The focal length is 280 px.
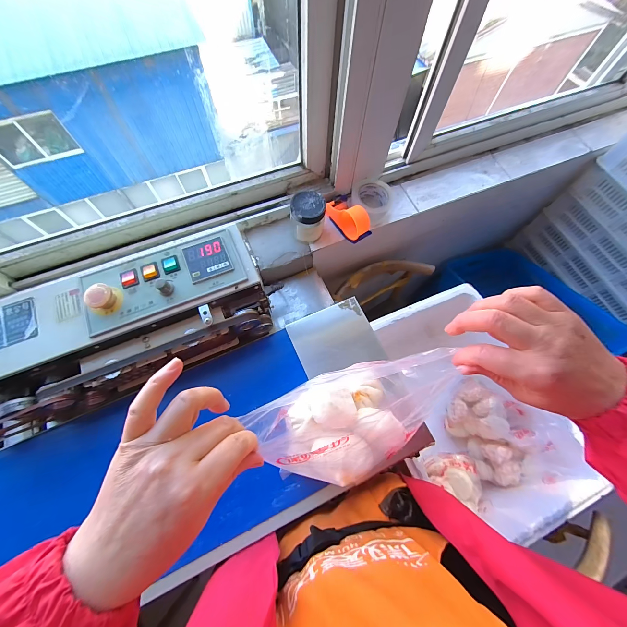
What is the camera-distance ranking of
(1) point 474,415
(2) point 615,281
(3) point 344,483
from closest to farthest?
(3) point 344,483 < (1) point 474,415 < (2) point 615,281

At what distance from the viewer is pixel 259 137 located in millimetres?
624

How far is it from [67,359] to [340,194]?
2.247 feet

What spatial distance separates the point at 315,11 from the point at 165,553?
2.334 ft

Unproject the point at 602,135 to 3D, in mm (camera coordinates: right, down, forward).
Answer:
(966, -594, 924)

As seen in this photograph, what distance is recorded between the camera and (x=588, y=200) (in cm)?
101.5

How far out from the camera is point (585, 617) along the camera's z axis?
0.20 m

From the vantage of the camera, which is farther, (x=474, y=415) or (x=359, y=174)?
(x=474, y=415)

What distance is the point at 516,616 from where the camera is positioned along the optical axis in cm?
24.3

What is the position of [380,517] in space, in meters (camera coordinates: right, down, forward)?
(0.102, 0.310, 0.421)

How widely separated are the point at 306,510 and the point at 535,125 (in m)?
1.25

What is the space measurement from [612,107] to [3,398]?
6.102ft

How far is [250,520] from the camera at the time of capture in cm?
44.7

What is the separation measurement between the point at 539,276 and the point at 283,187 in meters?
1.16

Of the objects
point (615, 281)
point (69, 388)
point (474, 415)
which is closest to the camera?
point (69, 388)

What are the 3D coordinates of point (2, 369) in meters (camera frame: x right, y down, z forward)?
(-0.454, 0.082, 0.404)

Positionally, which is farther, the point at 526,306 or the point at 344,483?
the point at 344,483

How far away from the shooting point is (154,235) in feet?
2.26

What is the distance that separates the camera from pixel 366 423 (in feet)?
1.21

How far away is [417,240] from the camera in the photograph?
144.7cm

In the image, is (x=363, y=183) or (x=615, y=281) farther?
(x=615, y=281)

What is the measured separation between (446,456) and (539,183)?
3.610 ft

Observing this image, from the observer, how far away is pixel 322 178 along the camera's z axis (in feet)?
2.52
